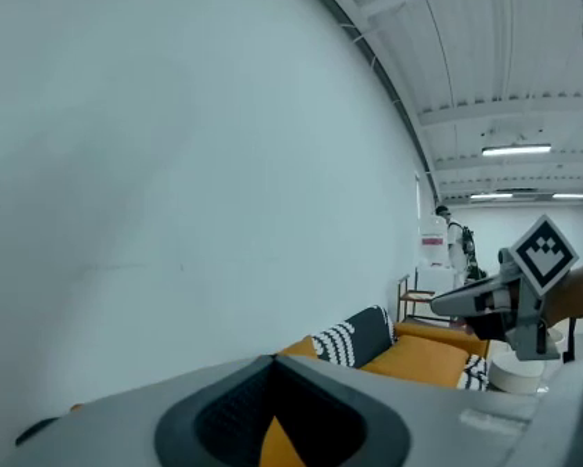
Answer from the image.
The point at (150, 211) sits 14 in from the camera.
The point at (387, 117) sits 72 in from the camera.
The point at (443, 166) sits 148 in from the camera.
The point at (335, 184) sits 36 in from the camera.
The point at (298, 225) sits 27 in from the camera.
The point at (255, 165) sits 22 in from the camera.
